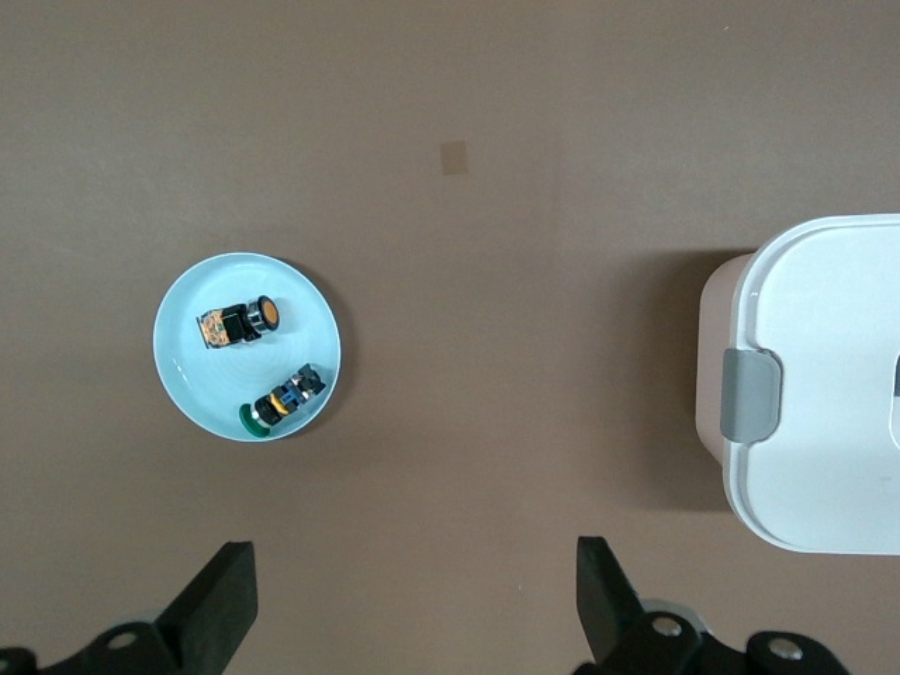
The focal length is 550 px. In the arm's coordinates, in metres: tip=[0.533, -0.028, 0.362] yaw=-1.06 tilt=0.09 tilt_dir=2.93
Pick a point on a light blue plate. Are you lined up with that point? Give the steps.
Light blue plate: pixel (207, 383)
Spot straight below the gripper: (466, 349)
Gap right in the image ≈ -0.258 m
Gap up in the image ≈ -0.031 m
Image right, in the arm's axes = (cos(yaw), sin(yaw)) = (cos(-1.06), sin(-1.06)) = (0.489, -0.872)
Image up, in the arm's axes = (-sin(yaw), cos(yaw)) = (0.872, 0.489)
Move = gap right * image right + gap up * image up = -0.258 * (0.489, -0.872) + (-0.031) * (0.872, 0.489) = (-0.153, 0.210) m
New position = tip + move = (0.533, -0.028) + (-0.153, 0.210) = (0.380, 0.182) m
Length of the move = sqrt((-0.153)^2 + 0.210^2) = 0.260 m
Lined up (within 0.02 m)? 0.260 >= 0.02, so no
